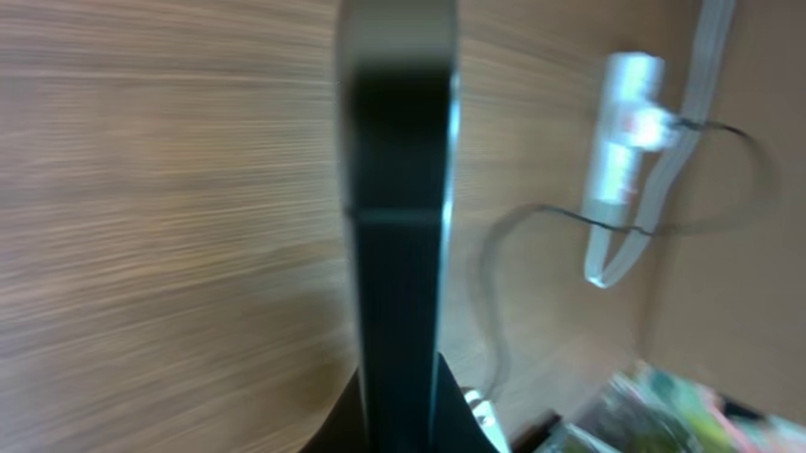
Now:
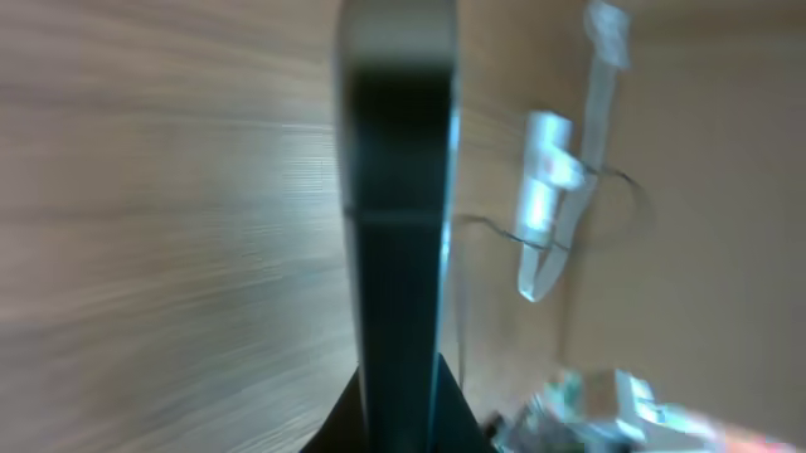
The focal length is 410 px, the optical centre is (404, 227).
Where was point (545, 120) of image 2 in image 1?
[630, 62]
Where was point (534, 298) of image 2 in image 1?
[605, 285]
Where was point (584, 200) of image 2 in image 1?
[680, 163]
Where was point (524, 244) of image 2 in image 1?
[593, 225]
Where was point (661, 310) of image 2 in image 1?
[780, 301]
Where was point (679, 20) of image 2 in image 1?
out of view
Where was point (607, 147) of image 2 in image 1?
[717, 96]
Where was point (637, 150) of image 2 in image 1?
[762, 97]
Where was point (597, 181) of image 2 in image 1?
[699, 138]
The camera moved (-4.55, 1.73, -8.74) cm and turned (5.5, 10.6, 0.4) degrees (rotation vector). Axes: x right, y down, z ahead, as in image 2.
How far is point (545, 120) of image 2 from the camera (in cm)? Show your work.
Match in image 1: (630, 62)
Lens distortion: small
Corrected for the turn = (630, 62) rotated by (-5.5, -10.6, -0.4) degrees = (533, 116)
Shift in x = 533 - 545 = -12 px
Pixels from centre = 533 - 404 = 129 px
Depth = (focal length · move right - pixels from centre · move ahead) / shift = (410 · (-4.55) - 129 · (-8.74)) / (-12) = (-1865.5 - (-1127.46)) / (-12) = -738.04 / (-12) = 61.5 cm
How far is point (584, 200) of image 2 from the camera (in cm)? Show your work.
Match in image 1: (680, 163)
Lens distortion: small
Corrected for the turn = (680, 163) rotated by (-5.5, -10.6, -0.4) degrees = (579, 206)
Shift in y = 206 - 200 = 6 px, too small to triangulate
Estimated depth ≈ 94.6 cm
